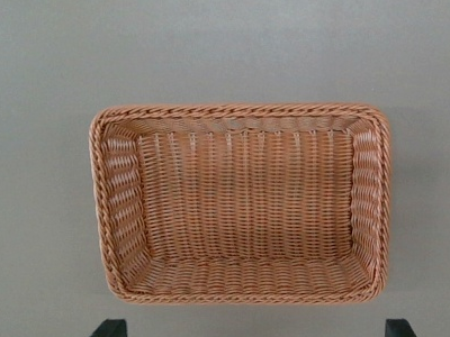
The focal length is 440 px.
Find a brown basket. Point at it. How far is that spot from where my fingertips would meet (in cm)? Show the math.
Where the fingertips would meet: pixel (257, 329), depth ≈ 16.4 cm
Brown basket: pixel (230, 203), depth ≈ 56.0 cm
Forward = object depth - fingertip depth = 56.0 - 16.4 = 39.6 cm
Right of the fingertips ≈ -6.0 cm
Down from the fingertips ≈ -1.2 cm
Total distance = √(forward² + right² + down²) = √(39.6² + (-6.0)² + (-1.2)²) = 40.1 cm
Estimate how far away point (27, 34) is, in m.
0.527
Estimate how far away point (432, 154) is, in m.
0.549
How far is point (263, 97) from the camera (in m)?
0.538
